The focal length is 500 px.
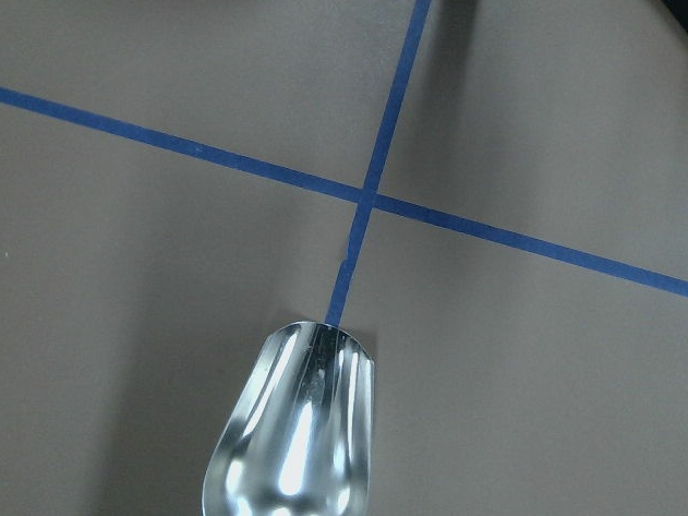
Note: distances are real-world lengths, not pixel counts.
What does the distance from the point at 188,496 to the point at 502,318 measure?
0.24 meters

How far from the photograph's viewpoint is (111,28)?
1.102 ft

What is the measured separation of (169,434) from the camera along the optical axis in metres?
0.33

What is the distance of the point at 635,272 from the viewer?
341 mm

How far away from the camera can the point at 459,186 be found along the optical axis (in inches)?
13.35

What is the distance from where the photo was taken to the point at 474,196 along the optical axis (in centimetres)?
33.9

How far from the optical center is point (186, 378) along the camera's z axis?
1.093 feet

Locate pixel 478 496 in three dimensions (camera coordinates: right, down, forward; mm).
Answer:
(89, 159, 336)

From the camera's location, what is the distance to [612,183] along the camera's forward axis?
34.1 cm

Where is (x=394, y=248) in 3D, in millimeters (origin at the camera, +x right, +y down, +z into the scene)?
(34, -7, 338)

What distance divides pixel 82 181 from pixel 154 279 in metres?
0.08

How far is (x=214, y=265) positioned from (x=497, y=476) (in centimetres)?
23.5

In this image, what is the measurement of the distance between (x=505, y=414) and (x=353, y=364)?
0.358 feet

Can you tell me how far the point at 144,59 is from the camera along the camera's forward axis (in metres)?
0.34

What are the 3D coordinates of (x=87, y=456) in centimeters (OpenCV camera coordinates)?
(-16.8, 13.0, 33.1)

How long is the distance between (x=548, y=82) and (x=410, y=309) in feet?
0.59

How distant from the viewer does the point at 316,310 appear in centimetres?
33.6

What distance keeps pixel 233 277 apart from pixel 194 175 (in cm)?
7.3
